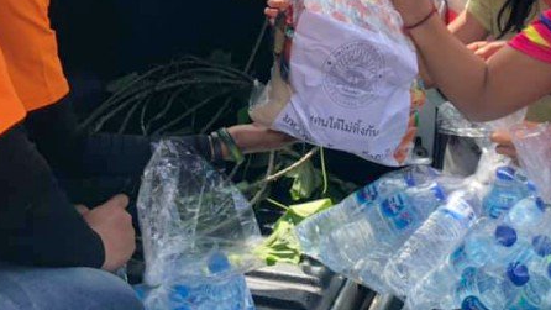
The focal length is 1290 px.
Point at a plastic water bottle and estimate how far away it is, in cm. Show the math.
Pixel: (357, 205)
Endpoints: (299, 241), (430, 167)
Size in the image = sqrt((430 - 299)**2 + (241 - 167)**2) = 150 px
Real size ~ 24.9 cm
Depth = focal length * real size / size in the image = 1290 * 24.9 / 150 = 214.1 cm
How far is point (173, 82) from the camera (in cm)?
275.5
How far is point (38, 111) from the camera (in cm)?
202.9
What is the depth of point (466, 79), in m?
2.040
